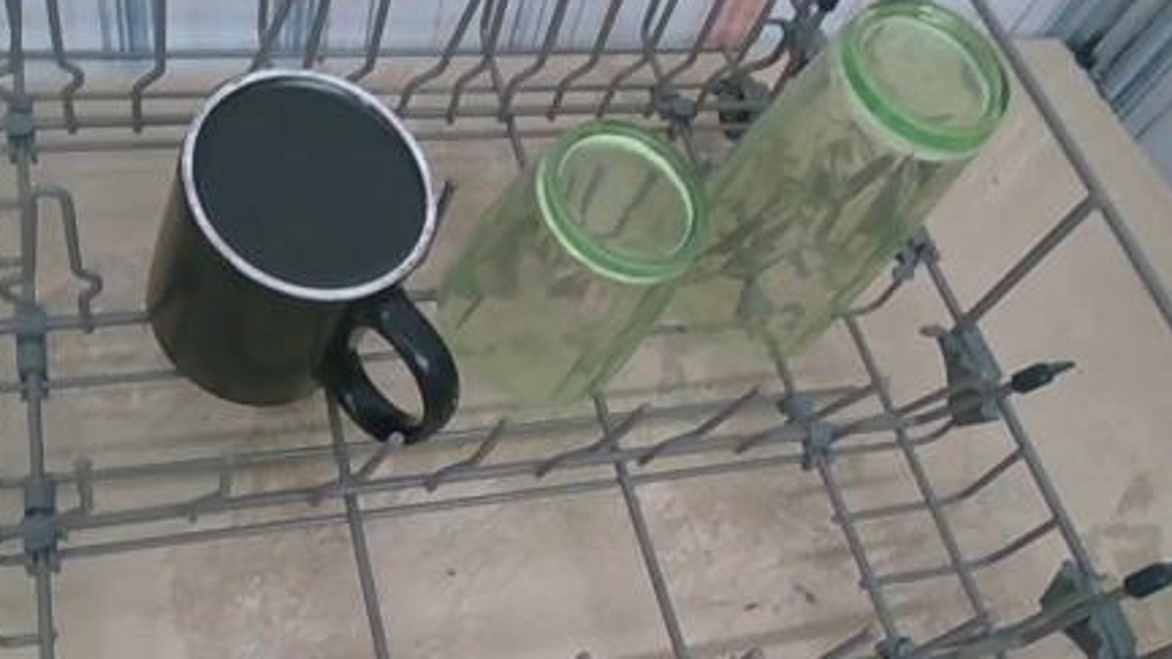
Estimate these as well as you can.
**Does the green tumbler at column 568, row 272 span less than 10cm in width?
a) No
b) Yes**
b)

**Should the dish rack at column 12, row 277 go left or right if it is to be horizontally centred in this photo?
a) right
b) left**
a)

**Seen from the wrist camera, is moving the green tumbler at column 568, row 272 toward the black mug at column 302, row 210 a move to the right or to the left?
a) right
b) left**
b)

